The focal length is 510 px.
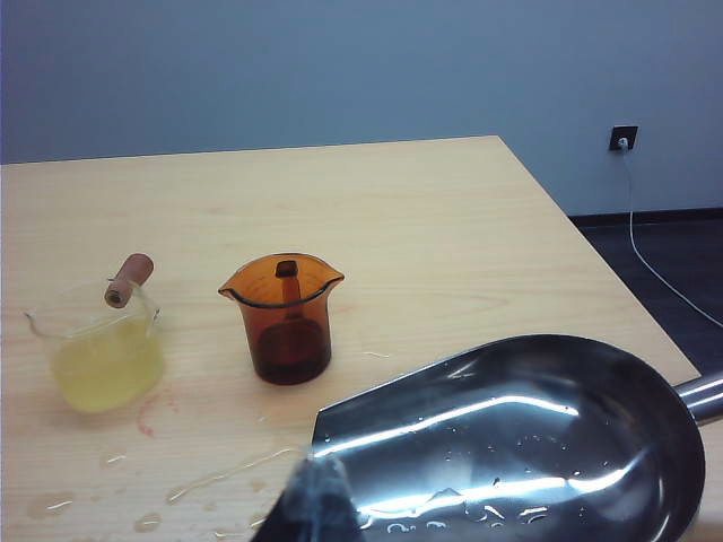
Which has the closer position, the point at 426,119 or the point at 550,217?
the point at 550,217

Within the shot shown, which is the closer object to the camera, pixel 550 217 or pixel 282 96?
pixel 550 217

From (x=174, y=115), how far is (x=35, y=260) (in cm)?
112.8

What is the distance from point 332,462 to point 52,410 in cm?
17.5

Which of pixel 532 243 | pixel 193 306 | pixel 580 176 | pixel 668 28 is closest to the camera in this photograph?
pixel 193 306

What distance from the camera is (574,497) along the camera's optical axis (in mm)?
234

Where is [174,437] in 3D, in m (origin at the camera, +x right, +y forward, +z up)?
(-0.106, 0.282, -0.092)

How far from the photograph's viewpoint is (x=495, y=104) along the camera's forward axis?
5.230 feet

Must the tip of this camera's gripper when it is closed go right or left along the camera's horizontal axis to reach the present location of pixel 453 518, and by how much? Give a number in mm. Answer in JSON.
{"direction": "right", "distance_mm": 47}

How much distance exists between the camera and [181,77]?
1.411 m

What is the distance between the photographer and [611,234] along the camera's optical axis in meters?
1.958

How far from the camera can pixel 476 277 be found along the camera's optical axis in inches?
15.95

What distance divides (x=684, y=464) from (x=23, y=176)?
0.726 metres

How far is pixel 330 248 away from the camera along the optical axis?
452mm

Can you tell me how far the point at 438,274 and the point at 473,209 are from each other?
0.126 metres

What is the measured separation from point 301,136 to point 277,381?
51.02 inches

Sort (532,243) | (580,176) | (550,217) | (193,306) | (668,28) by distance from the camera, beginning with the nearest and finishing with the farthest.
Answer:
(193,306), (532,243), (550,217), (668,28), (580,176)

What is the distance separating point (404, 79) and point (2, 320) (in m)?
1.305

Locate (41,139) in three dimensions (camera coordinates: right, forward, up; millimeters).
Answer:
(-955, 1507, 380)

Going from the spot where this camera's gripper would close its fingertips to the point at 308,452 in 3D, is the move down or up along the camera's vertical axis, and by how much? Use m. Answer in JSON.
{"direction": "down", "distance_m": 0.056}

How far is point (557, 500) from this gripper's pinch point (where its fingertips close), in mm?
181

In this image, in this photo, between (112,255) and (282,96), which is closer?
(112,255)

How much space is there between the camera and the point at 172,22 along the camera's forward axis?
1336 millimetres

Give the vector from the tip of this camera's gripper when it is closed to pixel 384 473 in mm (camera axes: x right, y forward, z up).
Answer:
(17, 154, -62)

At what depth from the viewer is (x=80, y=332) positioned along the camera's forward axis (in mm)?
286

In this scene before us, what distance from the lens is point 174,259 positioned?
1.470ft

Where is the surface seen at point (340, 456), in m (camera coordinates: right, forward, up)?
(-0.014, 0.258, -0.094)
